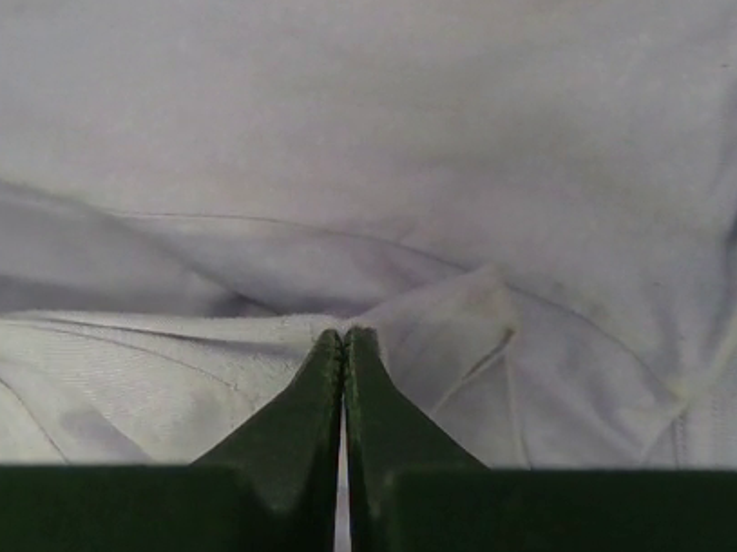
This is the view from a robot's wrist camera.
* **the surface at [40, 353] observed depth (meters):** 0.213
* **range to the surface at [669, 286] (meters):** 0.189
* **estimated depth of the surface at [397, 114] (meters):** 0.202
* **point-to-point distance the surface at [397, 114]–the surface at [455, 185] (meters):** 0.026
* **front-most of the surface at [2, 209], the surface at [455, 185]:** surface at [455, 185]
* **the surface at [42, 330] depth estimate (meters):** 0.211
